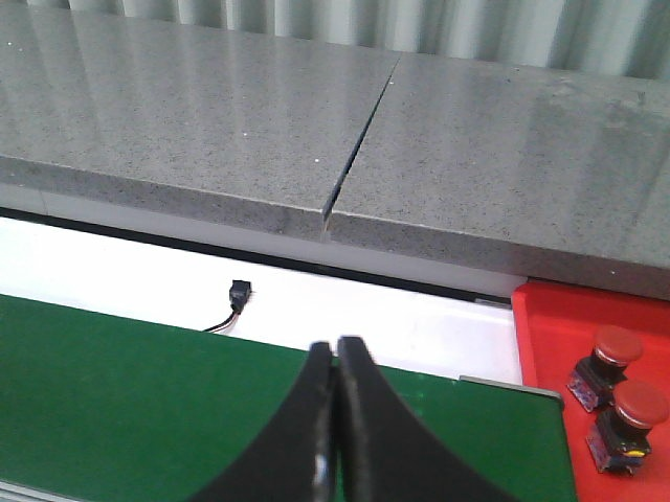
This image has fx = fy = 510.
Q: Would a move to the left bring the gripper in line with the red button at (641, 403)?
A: no
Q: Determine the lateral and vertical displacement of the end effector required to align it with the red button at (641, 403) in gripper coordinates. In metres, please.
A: Go 0.221 m right and 0.175 m down.
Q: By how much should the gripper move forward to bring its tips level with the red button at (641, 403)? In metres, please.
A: 0.218 m more.
